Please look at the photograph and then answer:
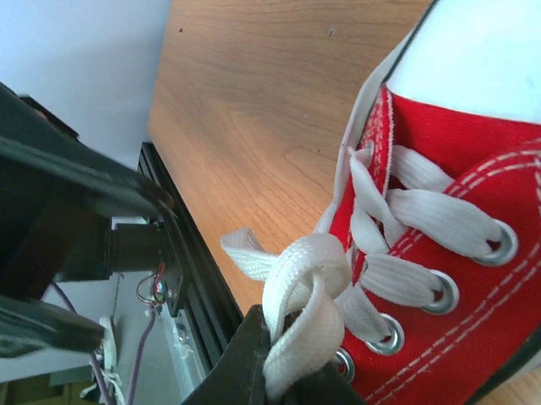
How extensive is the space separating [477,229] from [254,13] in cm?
26.7

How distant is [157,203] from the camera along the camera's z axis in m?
0.10

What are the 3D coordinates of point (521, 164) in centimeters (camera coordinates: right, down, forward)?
(5.1, -0.8, 6.6)

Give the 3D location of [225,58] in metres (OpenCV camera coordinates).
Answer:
(-0.044, -0.139, 0.320)

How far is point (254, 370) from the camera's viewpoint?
57 mm

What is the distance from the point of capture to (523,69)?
6.8 cm

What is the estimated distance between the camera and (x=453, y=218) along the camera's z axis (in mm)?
74

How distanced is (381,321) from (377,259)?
17 millimetres

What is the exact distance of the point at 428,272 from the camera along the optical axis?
0.08 m

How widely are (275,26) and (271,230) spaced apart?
0.496 ft

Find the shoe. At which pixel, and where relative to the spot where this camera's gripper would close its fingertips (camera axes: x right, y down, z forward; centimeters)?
(456,160), offset (4.4, -4.4, -1.5)

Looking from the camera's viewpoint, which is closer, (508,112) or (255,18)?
(508,112)

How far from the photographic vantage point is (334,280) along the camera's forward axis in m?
0.08

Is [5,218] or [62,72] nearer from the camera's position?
[5,218]

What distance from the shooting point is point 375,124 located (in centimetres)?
10.5

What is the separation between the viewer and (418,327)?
0.08m

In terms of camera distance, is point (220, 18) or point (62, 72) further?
point (62, 72)

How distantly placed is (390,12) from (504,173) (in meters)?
0.12
